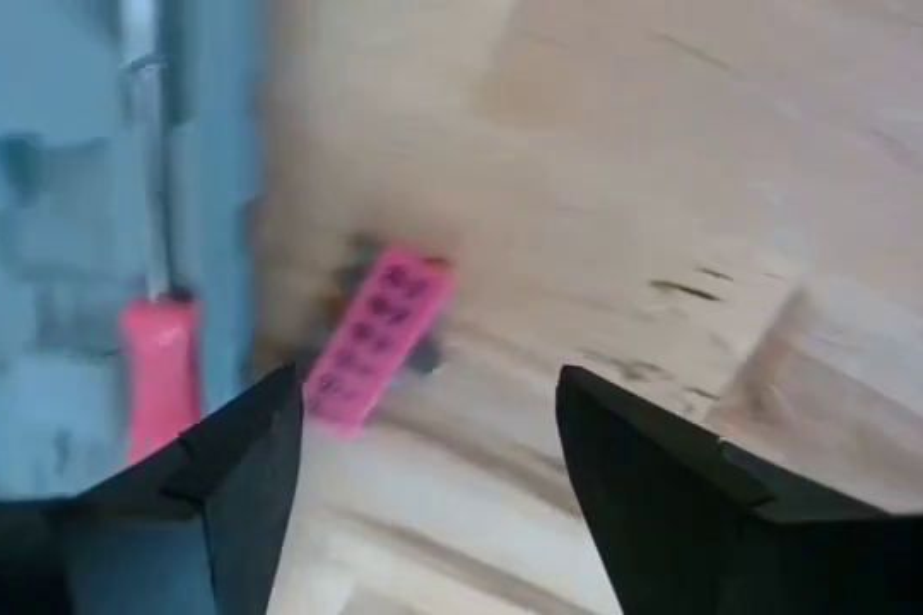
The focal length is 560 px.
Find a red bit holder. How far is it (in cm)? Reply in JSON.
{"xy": [397, 304], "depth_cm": 13.2}
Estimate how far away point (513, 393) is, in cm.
14.1
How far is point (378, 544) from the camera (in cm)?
16.1
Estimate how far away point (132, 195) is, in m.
0.13
